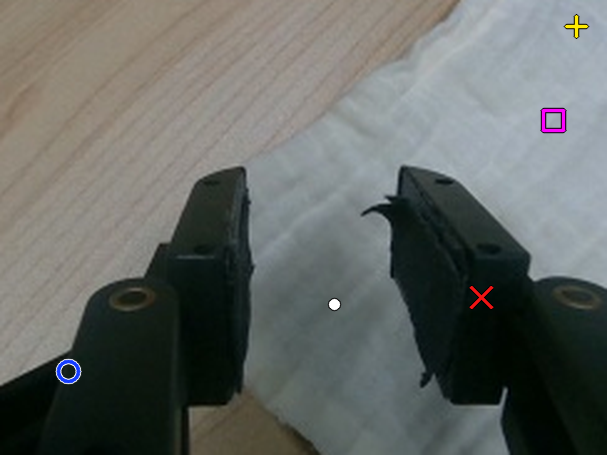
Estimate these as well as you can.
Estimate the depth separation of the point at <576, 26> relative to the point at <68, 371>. 8.3 cm.
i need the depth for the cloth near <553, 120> 13.5 cm.
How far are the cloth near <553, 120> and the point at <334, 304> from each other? 7.1 cm.
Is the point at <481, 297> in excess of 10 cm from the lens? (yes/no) No.
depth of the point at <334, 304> 12.2 cm.
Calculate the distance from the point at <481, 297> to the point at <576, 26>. 10.2 cm.
